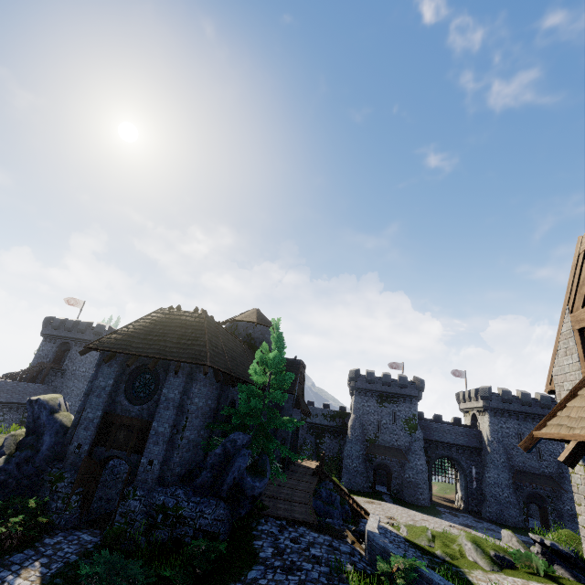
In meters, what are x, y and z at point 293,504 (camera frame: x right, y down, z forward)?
(0.07, 11.11, 15.35)

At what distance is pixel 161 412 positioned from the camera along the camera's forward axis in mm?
13805

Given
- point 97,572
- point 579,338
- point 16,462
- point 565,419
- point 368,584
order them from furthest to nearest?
1. point 16,462
2. point 97,572
3. point 368,584
4. point 579,338
5. point 565,419

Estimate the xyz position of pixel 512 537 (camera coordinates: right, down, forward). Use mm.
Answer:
(14338, 15948, 19078)

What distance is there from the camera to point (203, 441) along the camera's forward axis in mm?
15492

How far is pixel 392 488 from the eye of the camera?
138 ft

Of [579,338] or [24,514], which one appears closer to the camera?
[579,338]

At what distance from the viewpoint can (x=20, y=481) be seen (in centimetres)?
1270

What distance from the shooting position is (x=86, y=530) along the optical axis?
12375mm

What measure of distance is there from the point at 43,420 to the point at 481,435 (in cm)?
5439

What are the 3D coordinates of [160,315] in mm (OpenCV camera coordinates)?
(-7909, 1396, 17516)

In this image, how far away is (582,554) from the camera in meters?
17.8

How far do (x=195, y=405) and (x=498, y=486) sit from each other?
46576 millimetres

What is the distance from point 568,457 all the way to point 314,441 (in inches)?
1908

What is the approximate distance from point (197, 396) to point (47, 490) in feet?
23.6

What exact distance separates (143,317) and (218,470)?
9.57m

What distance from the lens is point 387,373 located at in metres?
48.1

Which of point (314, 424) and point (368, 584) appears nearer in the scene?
point (368, 584)

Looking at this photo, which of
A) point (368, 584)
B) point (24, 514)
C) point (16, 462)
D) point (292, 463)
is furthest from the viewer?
point (292, 463)

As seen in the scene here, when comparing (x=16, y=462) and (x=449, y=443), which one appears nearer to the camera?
(x=16, y=462)

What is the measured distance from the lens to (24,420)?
133 feet

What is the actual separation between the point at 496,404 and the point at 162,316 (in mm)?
49323

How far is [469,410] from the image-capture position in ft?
164
